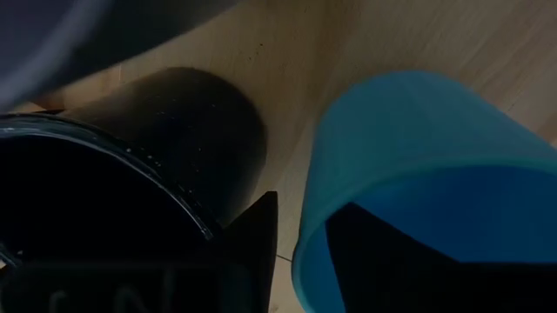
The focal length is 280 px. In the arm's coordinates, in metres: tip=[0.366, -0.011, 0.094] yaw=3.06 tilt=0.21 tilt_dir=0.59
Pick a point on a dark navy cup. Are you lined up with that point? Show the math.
Dark navy cup: pixel (131, 200)
Spot straight below the gripper: (306, 208)
Offset right in the image ≈ -0.096 m
Offset up in the image ≈ -0.024 m (measured in the arm's xy plane; from this camera angle, the point appears above the landing spot)
Image right, in the arm's axes = (cos(yaw), sin(yaw)) = (cos(3.06), sin(3.06)) = (-0.997, 0.082)
Image up, in the arm's axes = (-sin(yaw), cos(yaw)) = (-0.082, -0.997)
Move = offset right × image right + offset up × image up = -0.096 × (-0.997, 0.082) + (-0.024) × (-0.082, -0.997) = (0.098, 0.016) m
Goal = tip + move = (0.366, -0.011) + (0.098, 0.016) = (0.464, 0.005) m
Length of the move = √(0.098² + 0.016²) = 0.099 m
Lined up (within 0.02 m)? 0.099 ≥ 0.02, so no
